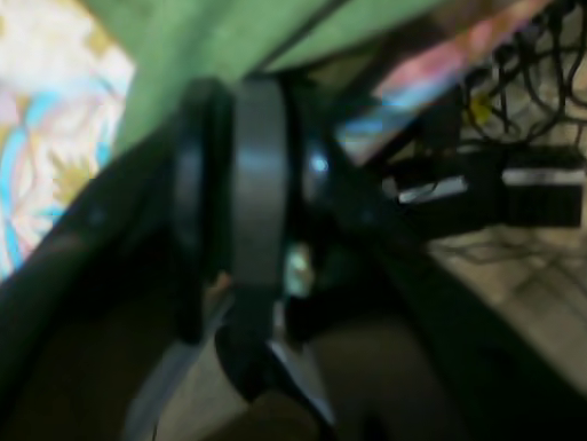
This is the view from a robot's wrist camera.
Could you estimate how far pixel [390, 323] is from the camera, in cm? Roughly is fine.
~7 cm
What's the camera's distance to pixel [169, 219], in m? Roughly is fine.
~0.09 m
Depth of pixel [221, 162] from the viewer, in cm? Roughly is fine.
~10 cm
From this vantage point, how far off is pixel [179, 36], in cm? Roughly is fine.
~13 cm
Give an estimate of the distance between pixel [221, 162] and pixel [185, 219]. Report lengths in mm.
~13 mm
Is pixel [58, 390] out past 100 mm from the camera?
nope
